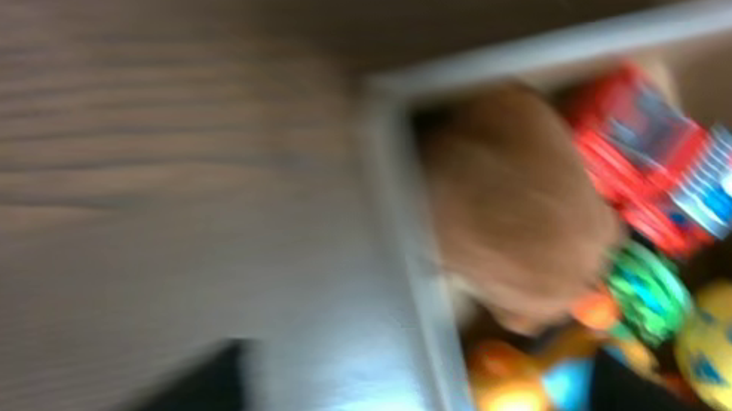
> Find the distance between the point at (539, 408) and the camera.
Maybe 218mm.
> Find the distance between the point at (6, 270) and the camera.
Maybe 244mm.
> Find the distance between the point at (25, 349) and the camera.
Maybe 246mm.
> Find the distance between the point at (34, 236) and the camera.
Maybe 244mm.
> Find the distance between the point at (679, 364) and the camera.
Maybe 221mm.
